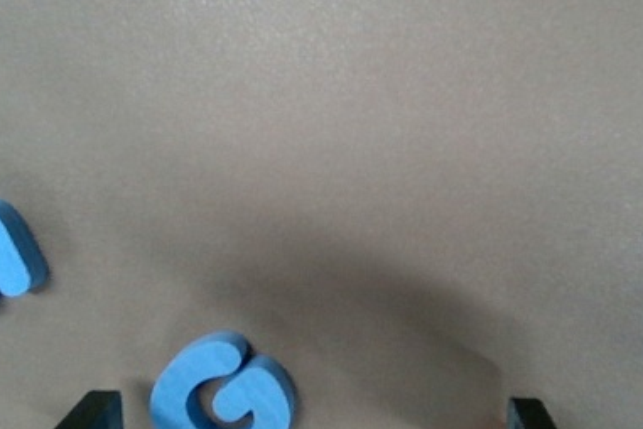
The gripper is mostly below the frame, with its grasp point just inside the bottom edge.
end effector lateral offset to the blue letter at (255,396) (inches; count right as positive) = -0.5
